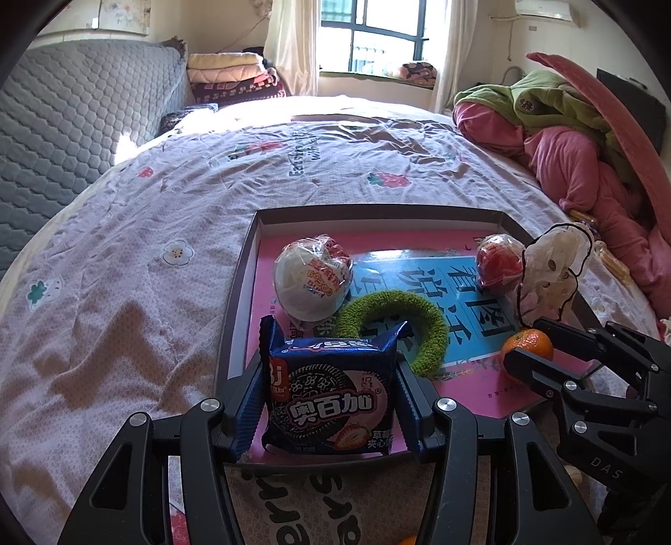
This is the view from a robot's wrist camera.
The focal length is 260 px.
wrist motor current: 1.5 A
Can you tell how far the spot at (371,359) is from the camera in millimetres? Reply in plain English.
Answer: Roughly 99 millimetres from the viewpoint.
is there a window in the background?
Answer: Yes, there is.
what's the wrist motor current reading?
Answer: 1.5 A
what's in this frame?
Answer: A black gripper holds a snack packet over a shallow box of small items on a bed, with a second black arm at the right and a window behind.
